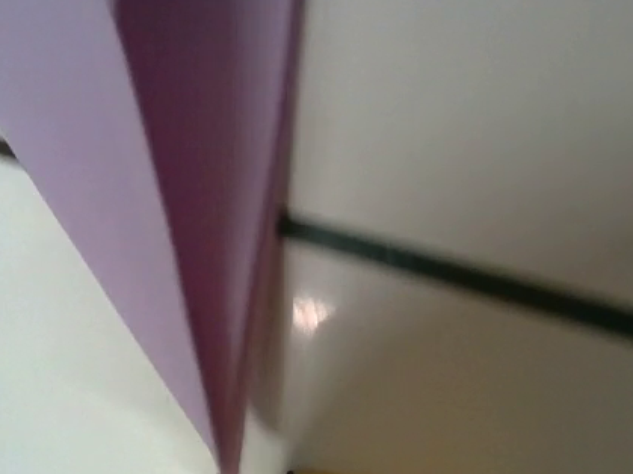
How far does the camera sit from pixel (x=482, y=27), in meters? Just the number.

0.066

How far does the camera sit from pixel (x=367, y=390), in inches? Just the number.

3.2

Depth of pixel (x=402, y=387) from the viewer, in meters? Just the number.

0.080

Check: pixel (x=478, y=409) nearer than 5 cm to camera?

No.

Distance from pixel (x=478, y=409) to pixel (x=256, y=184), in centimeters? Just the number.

4.1

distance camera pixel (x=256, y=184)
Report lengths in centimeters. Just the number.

7.9

